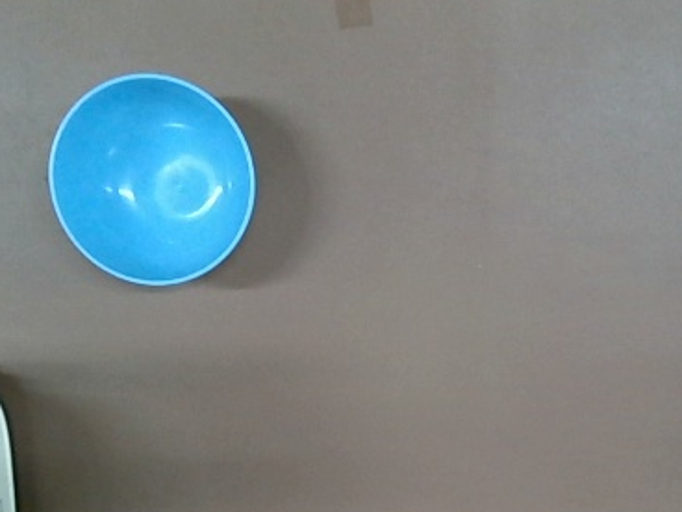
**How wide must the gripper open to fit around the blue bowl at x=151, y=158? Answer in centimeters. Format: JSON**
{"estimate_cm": 13.2}

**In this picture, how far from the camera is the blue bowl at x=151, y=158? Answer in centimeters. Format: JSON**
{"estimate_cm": 50.6}

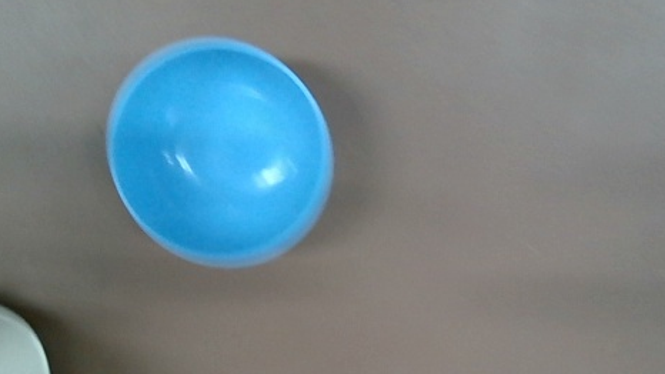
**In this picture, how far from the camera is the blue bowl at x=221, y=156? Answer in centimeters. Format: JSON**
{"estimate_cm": 37.9}

